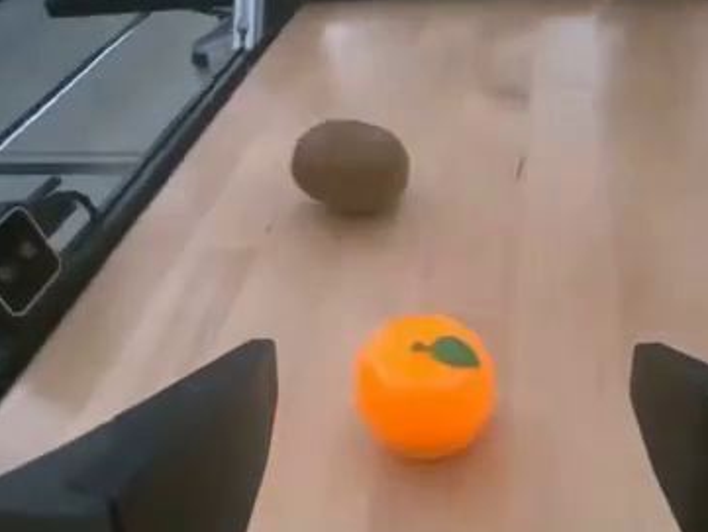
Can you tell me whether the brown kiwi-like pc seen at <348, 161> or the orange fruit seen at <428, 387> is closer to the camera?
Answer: The orange fruit
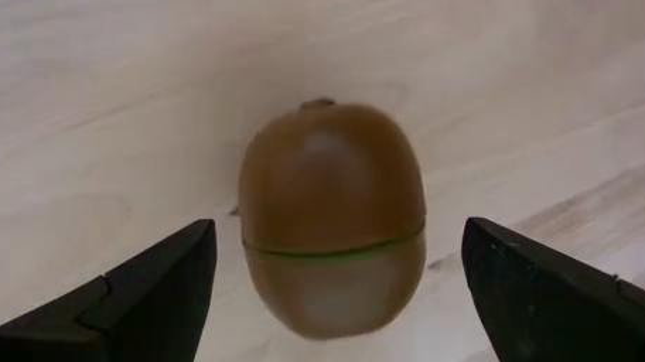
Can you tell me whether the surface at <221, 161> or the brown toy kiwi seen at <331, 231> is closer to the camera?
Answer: The brown toy kiwi seen at <331, 231>
